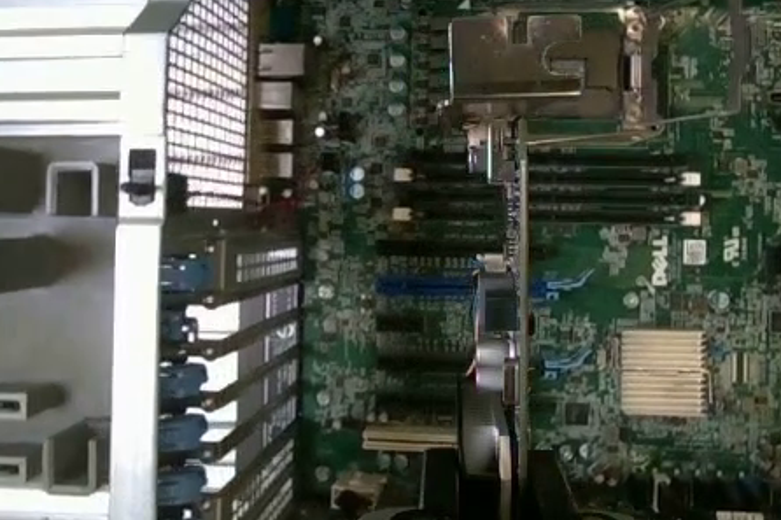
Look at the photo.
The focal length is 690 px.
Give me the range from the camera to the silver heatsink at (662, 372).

approx. 13.9 inches

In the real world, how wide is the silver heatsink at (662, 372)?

approx. 1.7 inches

